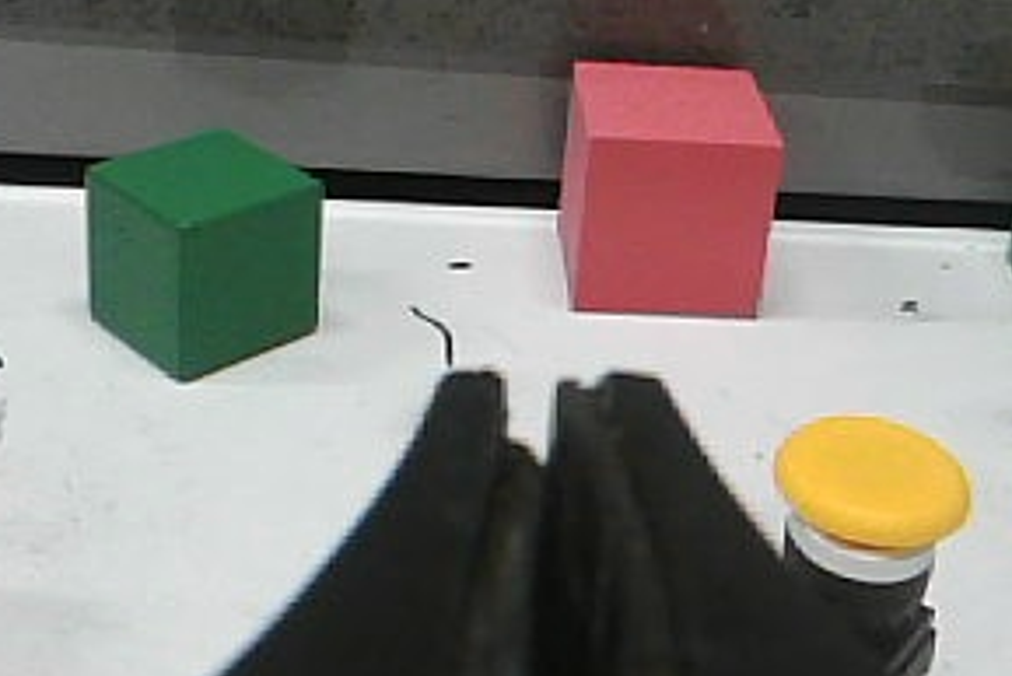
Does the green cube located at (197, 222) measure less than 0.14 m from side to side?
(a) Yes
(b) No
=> a
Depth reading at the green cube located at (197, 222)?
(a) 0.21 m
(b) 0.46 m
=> b
